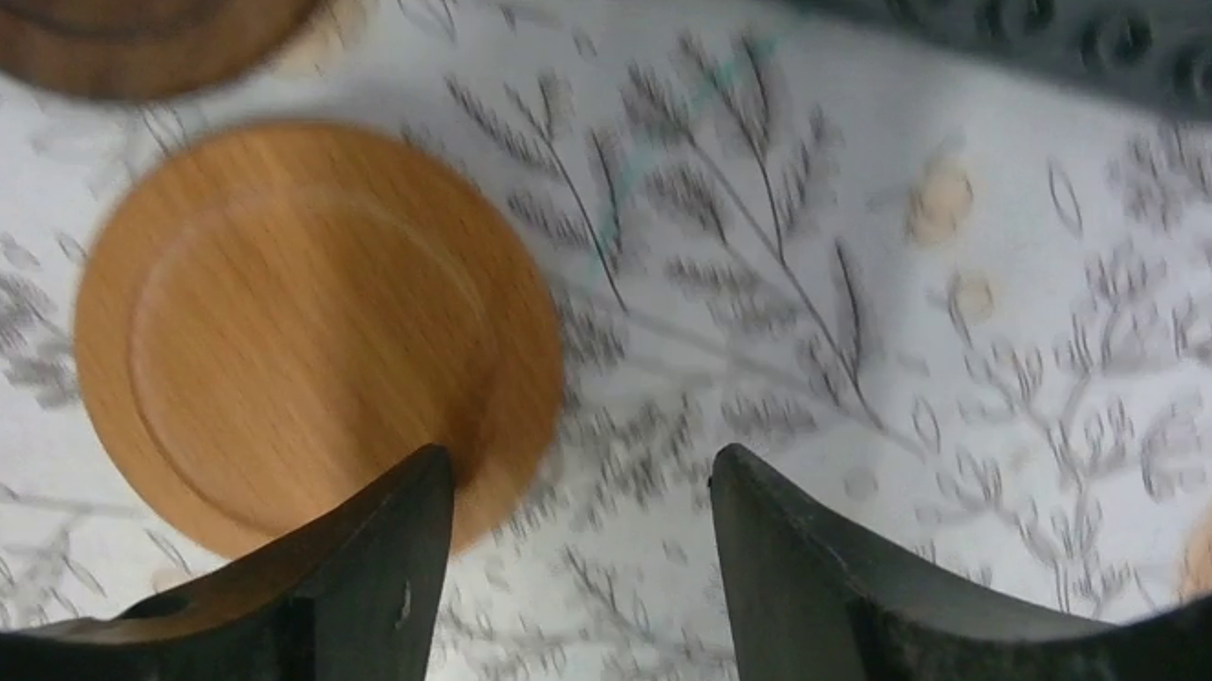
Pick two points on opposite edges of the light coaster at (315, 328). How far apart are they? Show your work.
Actual size ≈ 9.2 cm
Edges: (75, 343), (558, 332)
Apparent size = √((558 − 75)² + (343 − 332)²) = 483 px
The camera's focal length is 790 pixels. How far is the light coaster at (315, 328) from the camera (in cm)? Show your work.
Distance from the camera = focal length × actual size ÷ apparent size = 790 × 9.2 ÷ 483 = 15.0 cm
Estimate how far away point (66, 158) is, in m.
0.14
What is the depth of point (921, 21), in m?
0.12
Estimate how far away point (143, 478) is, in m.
0.15
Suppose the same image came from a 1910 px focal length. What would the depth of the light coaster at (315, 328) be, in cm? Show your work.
Distance from the camera = focal length × actual size ÷ apparent size = 1910 × 9.2 ÷ 483 = 36.4 cm
